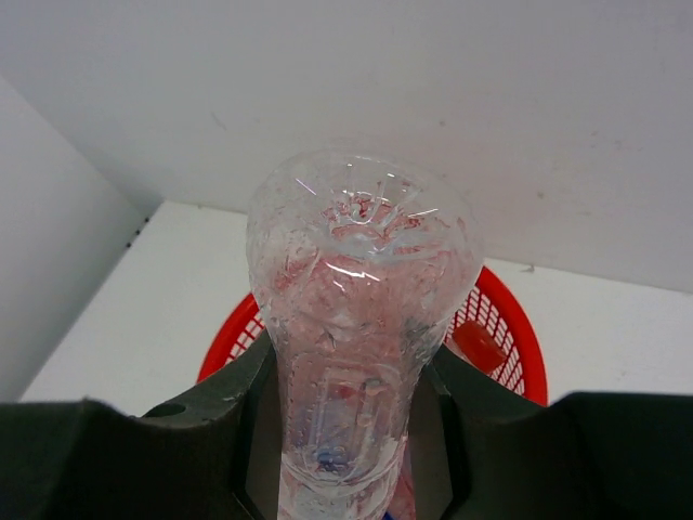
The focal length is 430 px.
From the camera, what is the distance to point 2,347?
0.696m

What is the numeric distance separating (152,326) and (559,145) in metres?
0.594

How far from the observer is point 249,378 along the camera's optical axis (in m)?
0.093

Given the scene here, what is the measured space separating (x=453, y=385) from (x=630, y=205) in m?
0.418

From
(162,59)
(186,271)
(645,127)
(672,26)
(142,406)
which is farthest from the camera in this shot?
(186,271)

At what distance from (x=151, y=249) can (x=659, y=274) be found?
748 millimetres

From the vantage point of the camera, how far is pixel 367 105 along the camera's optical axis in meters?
0.429

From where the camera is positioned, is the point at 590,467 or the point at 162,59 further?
the point at 162,59

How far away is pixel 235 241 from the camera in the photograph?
0.701 meters

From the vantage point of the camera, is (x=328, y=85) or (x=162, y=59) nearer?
(x=328, y=85)

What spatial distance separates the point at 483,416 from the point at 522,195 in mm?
431

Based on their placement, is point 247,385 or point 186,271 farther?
point 186,271

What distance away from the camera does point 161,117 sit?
0.579 m

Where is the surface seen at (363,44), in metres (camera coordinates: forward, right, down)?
(0.374, 0.010, -0.193)

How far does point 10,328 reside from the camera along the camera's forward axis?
0.702 m

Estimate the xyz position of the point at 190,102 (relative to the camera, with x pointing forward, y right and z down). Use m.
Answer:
(0.530, -0.202, -0.201)

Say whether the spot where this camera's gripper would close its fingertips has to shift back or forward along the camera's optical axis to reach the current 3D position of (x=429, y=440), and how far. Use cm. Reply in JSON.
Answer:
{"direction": "back", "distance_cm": 6.0}

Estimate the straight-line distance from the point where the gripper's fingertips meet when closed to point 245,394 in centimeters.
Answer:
6.8

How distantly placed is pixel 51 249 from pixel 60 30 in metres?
0.388

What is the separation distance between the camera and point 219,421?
0.215 ft

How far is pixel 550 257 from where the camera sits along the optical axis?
52.1 cm

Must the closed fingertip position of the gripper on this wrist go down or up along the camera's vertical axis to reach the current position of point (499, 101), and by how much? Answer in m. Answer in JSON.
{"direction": "up", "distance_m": 0.165}

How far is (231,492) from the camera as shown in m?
0.070

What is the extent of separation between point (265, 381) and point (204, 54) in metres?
0.459

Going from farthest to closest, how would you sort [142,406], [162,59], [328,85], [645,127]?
[142,406]
[162,59]
[328,85]
[645,127]

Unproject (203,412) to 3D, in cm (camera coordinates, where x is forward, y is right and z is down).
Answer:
(7.3, -2.6, 2.6)

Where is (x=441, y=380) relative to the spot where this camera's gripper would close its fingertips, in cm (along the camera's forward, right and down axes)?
(-5.8, 2.1, 0.2)
